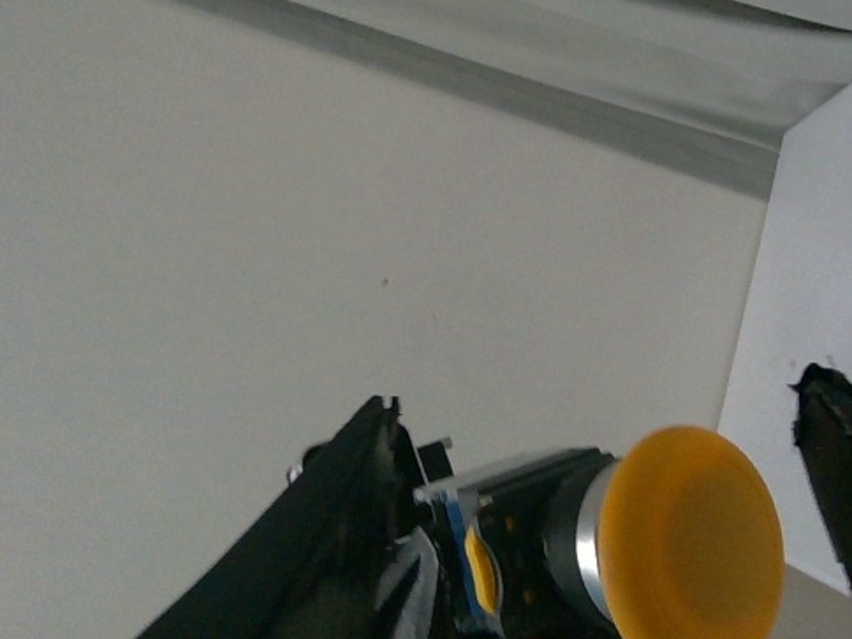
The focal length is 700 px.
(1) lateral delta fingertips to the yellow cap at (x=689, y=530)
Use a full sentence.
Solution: The TCP must translate sideways to align with the yellow cap at (x=689, y=530), by 16 mm to the right.
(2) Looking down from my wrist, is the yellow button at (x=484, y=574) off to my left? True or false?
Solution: True
